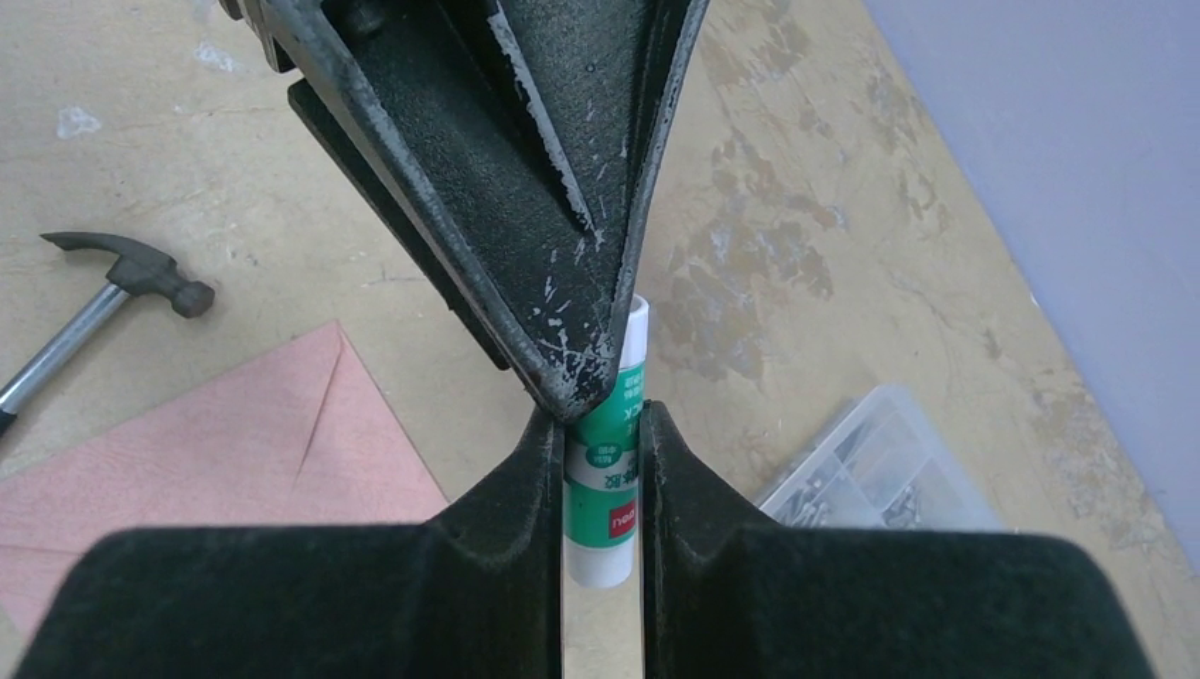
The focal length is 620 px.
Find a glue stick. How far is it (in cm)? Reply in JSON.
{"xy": [602, 437], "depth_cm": 13.4}
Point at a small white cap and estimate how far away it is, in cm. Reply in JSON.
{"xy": [597, 566], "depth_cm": 14.8}
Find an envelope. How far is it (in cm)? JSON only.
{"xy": [276, 446], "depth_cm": 28.7}
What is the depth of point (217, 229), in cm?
29.9
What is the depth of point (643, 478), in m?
0.13
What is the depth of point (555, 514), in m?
0.12
